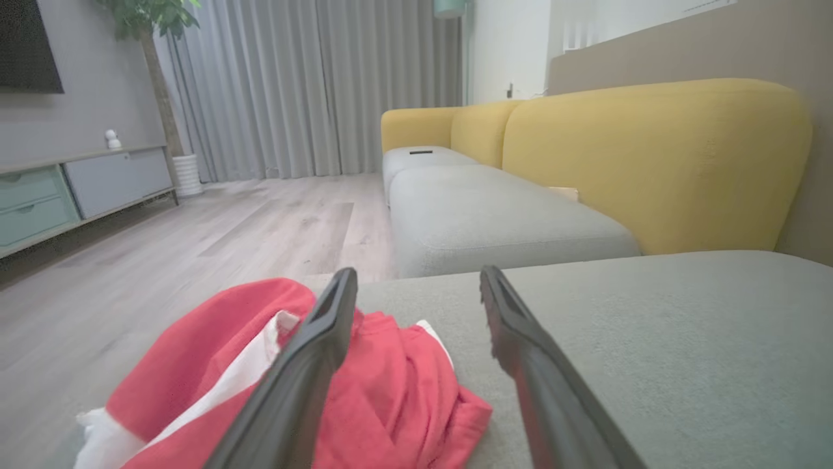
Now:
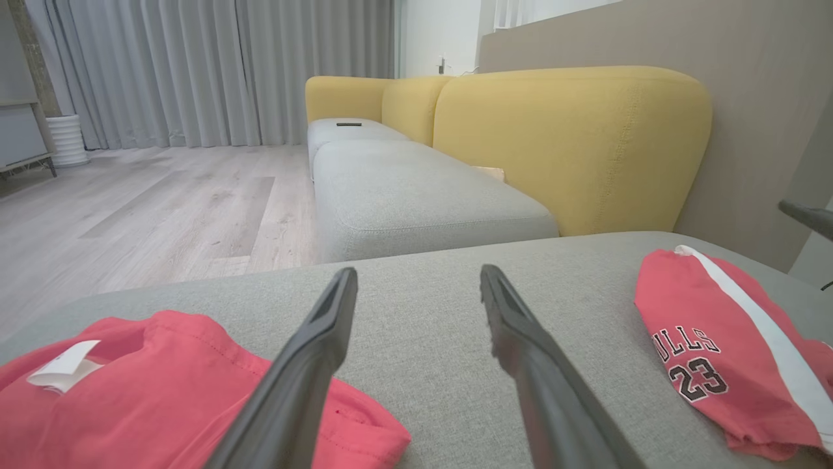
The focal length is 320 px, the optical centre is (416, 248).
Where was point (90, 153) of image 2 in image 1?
[204, 185]
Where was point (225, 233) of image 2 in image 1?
[313, 253]
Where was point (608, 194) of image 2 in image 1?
[694, 211]
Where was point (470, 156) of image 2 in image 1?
[542, 177]
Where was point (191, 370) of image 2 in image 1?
hidden
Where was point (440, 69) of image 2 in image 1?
[508, 93]
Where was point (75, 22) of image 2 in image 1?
[195, 78]
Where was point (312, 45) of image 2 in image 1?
[386, 82]
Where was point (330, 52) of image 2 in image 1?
[403, 86]
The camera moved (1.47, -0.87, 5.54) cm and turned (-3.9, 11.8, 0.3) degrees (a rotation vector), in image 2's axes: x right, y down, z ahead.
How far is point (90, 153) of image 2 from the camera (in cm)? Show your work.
Same point in image 1: (204, 185)
Lens distortion: too large to triangulate
Estimated depth: about 273.2 cm
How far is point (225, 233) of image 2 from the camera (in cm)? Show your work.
Same point in image 1: (313, 253)
Lens distortion: small
Corrected for the turn = (313, 253) rotated by (3.9, -11.8, -0.3) degrees = (234, 231)
Disparity in x = 234 - 225 = 9 px, too small to triangulate
Estimated depth: about 136.4 cm
